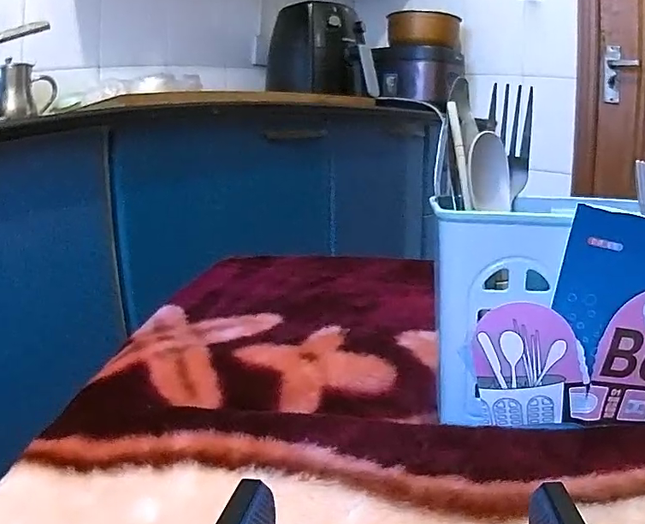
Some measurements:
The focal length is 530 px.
which is deeper point <349, 144> or point <446, 249>
Answer: point <349, 144>
distance camera point <402, 210>
Answer: 1.25 m
I need to know which is nearer the camera, point <310, 58> or point <396, 266>.
Answer: point <396, 266>
